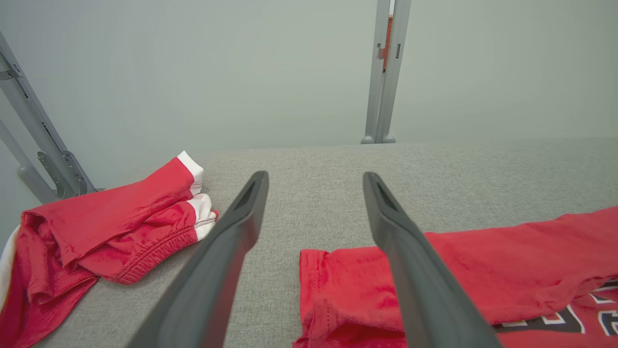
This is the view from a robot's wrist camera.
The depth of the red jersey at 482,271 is 19.5 cm.
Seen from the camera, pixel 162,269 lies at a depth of 22.4 cm.
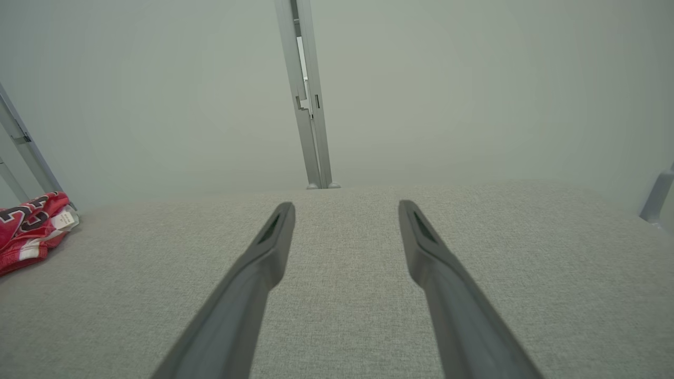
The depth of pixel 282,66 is 67.2 cm.
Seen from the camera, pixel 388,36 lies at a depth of 61.3 cm.
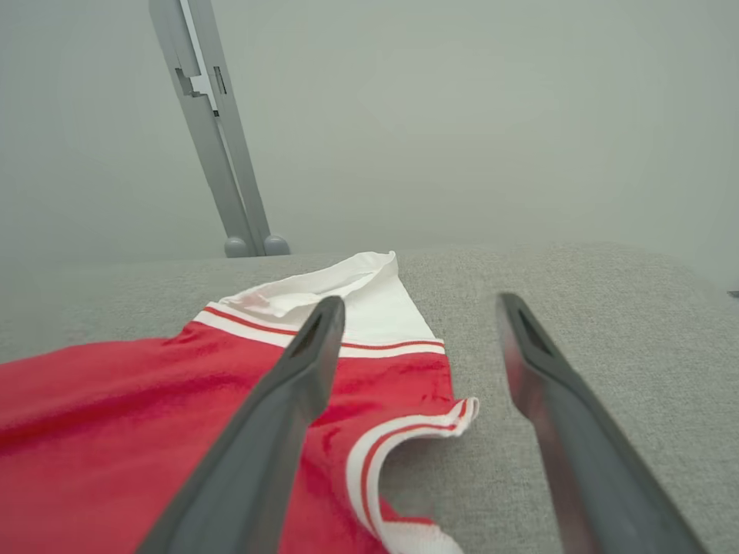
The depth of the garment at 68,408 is 20.5 cm.
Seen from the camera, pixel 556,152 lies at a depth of 56.6 cm.
